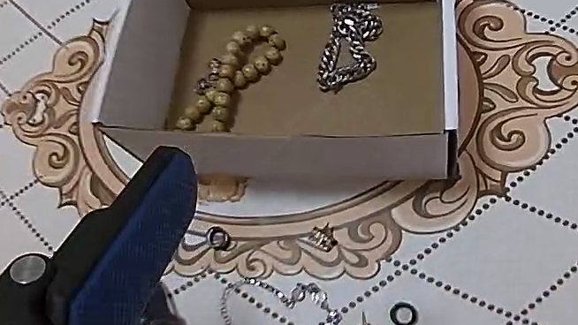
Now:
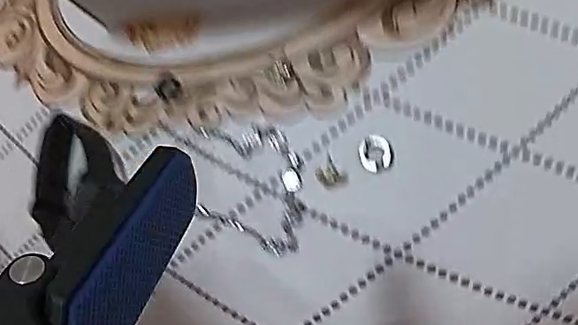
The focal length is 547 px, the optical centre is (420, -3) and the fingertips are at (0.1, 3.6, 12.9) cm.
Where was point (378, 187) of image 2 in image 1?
out of view
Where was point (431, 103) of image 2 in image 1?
[451, 277]
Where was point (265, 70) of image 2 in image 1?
[308, 236]
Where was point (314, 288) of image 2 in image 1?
out of view
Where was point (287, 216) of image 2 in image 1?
out of view
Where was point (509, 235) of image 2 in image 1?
out of view
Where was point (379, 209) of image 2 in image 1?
out of view
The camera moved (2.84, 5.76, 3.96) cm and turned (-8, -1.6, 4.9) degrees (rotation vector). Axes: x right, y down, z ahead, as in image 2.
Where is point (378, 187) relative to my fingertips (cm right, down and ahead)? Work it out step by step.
In image 1: out of view, so can't triangulate
Estimated depth ≈ 21.0 cm
Right of the camera ≈ -1.7 cm
Down from the camera ≈ 7.7 cm
From the fingertips = (right, down, depth) - fingertips = (-1.7, 7.7, 21.0) - (0.1, 3.6, 12.9) = (-1.8, 4.1, 8.1) cm
Between the fingers? no
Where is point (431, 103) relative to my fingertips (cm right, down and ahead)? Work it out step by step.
In image 1: (451, 277)
Lens distortion: too large to triangulate
Estimated depth ≈ 22.4 cm
Right of the camera = (x - centre x) · depth / focal length = (431 - 420) · 22.4 / 547 = 0.5 cm
Down from the camera = (y - centre y) · depth / focal length = (103 - (-3)) · 22.4 / 547 = 4.3 cm
From the fingertips = (right, down, depth) - fingertips = (0.5, 4.3, 22.4) - (0.1, 3.6, 12.9) = (0.4, 0.7, 9.5) cm
Between the fingers? no
